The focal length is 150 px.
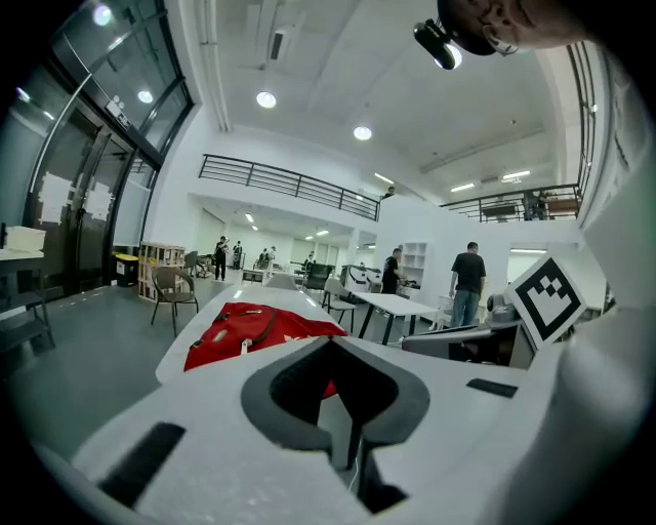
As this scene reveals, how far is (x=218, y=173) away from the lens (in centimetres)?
359.0

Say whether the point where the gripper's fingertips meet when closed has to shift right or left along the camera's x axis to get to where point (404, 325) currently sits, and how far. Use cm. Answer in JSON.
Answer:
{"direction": "right", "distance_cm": 162.2}

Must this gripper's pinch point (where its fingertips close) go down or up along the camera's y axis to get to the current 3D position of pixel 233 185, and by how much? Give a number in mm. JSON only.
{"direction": "up", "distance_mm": 2282}

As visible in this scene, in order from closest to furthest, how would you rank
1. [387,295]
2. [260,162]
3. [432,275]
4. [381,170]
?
1. [387,295]
2. [432,275]
3. [260,162]
4. [381,170]

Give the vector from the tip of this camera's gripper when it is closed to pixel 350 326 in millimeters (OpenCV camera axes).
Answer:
(366, 1078, 2498)

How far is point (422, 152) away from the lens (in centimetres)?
477.0

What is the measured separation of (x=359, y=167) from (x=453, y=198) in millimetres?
5569

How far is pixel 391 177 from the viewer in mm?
5618

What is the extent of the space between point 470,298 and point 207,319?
3312 millimetres

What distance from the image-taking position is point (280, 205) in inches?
168.27

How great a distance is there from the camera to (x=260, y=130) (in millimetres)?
3935

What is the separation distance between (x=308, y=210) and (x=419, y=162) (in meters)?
5.33

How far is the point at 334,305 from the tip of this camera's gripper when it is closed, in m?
2.20

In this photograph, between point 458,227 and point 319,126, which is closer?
point 458,227

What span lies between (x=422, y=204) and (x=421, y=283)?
82.71 inches

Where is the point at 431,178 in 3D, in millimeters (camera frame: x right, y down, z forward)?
(4903, -4035, 6114)

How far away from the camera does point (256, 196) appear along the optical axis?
4.02 m

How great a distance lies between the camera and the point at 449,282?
2.80m

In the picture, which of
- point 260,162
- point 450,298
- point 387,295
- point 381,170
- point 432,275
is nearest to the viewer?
point 387,295

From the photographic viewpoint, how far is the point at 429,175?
594.5 cm

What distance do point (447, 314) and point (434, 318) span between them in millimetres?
454

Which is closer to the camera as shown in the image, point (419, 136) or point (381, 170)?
point (419, 136)

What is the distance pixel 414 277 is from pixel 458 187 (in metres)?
6.31

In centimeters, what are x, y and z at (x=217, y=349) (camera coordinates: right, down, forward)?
(-23.5, 18.3, 26.1)

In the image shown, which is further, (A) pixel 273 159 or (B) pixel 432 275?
(A) pixel 273 159

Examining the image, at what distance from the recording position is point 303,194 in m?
4.65

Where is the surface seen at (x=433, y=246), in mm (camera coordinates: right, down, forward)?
(2471, -384, 3262)
